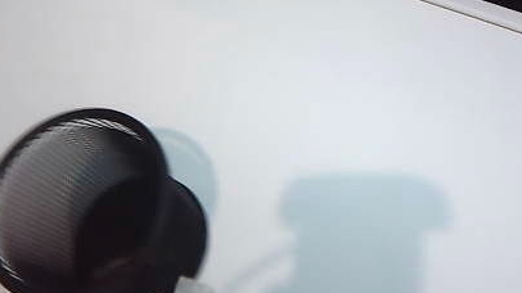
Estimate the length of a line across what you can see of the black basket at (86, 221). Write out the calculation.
True size ≈ 8.7 cm
Edges: (0, 281), (166, 170)
Size in the image = √((166 − 0)² + (281 − 170)²) = 200 px
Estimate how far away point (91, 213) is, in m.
0.360
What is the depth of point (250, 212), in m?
0.351
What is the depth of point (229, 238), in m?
0.346
